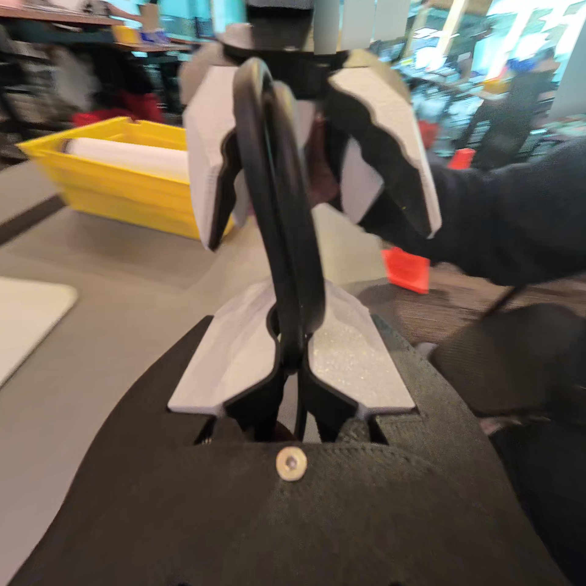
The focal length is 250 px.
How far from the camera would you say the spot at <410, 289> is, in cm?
144.7 cm
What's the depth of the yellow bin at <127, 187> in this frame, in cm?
35.8 cm
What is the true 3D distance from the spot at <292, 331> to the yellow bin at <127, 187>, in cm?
40.6 cm
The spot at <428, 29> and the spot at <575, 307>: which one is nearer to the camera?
the spot at <575, 307>
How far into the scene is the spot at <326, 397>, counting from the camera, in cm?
6.8 cm
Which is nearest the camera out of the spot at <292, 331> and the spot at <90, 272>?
the spot at <292, 331>
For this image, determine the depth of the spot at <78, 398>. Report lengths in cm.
22.9 cm
